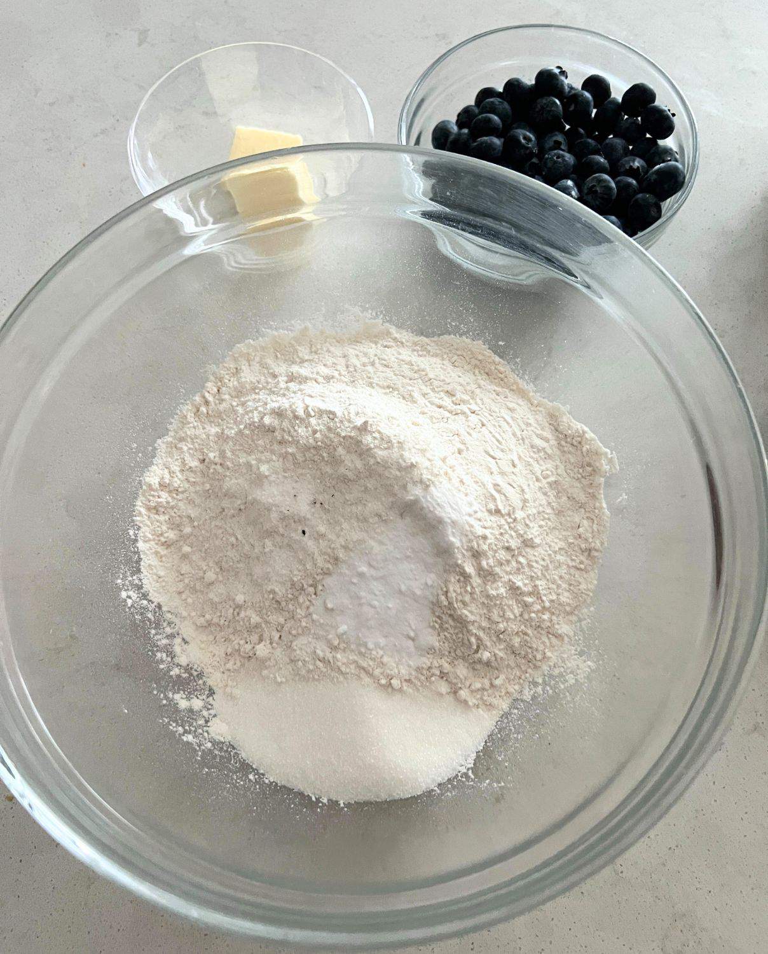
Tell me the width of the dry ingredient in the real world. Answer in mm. 171 millimeters
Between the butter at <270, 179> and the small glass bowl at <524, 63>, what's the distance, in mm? 154 millimeters
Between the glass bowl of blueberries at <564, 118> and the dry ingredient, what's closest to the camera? the dry ingredient
